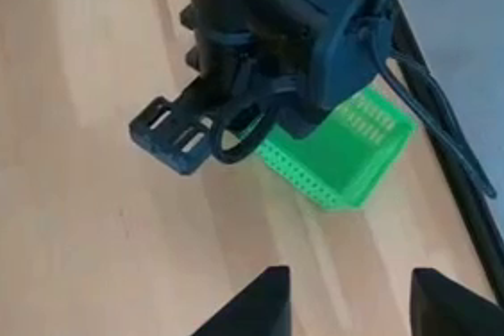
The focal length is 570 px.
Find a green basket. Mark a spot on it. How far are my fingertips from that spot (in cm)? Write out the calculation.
Where the fingertips would meet: at (348, 289), depth ≈ 10.9 cm
Green basket: at (335, 165), depth ≈ 54.1 cm
Ahead = object depth - fingertip depth = 54.1 - 10.9 = 43.2 cm
Right of the fingertips ≈ 2.9 cm
Down from the fingertips ≈ -4.4 cm
Total distance = sqrt(ahead^2 + right^2 + down^2) = sqrt(43.2^2 + 2.9^2 + (-4.4)^2) = 43.5 cm
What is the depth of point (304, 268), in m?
0.503
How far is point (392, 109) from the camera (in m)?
0.525
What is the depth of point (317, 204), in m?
0.529
